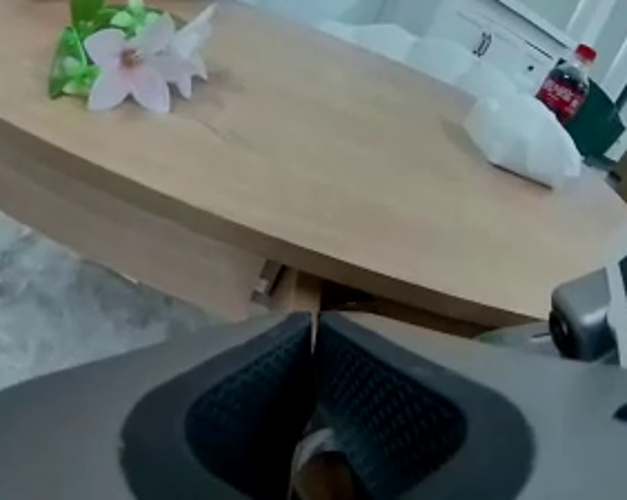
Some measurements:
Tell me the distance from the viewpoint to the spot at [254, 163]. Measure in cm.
17.1 cm

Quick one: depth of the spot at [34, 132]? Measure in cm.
12.5 cm

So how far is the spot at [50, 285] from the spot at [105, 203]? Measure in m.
0.441 m

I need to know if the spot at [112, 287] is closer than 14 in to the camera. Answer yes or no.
No

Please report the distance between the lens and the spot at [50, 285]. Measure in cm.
48.5 cm

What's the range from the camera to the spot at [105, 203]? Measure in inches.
7.2 in

